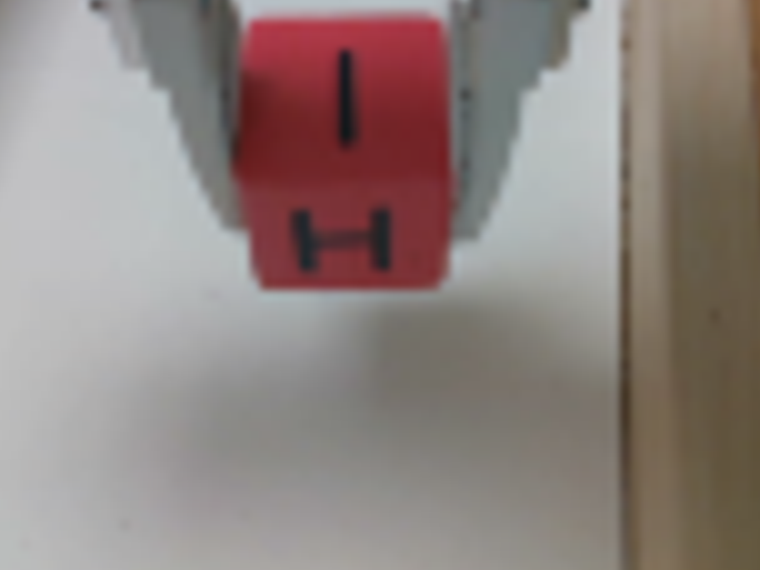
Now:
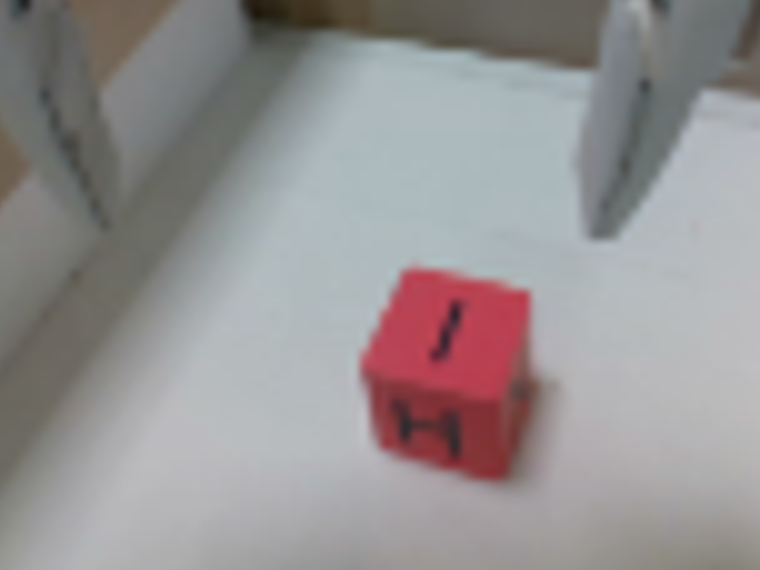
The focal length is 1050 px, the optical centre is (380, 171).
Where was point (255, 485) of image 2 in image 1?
[57, 400]
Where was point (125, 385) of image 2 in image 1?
out of view
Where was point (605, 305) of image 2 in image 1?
hidden
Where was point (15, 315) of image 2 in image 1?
out of view
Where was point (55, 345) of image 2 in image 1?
out of view
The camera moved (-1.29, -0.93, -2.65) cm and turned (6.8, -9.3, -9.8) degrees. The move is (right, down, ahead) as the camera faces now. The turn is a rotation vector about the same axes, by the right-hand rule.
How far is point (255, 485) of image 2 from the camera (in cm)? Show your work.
Same point in image 1: (57, 400)
Lens distortion: small
Without the rotation = (57, 400) rotated by (-6.8, 9.3, 9.8) degrees = (185, 478)
Shift in x = 185 - 255 = -70 px
Pixels from centre = 185 - 380 = -195 px
Depth = (focal length · move right - pixels from centre · move ahead) / shift = (1050 · (-1.29) - (-195) · (-2.65)) / (-70) = (-1354.5 - 516.75) / (-70) = -1871.25 / (-70) = 26.7 cm
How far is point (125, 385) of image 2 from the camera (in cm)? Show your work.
Same point in image 1: out of view, so can't triangulate
Depth ≈ 29.7 cm
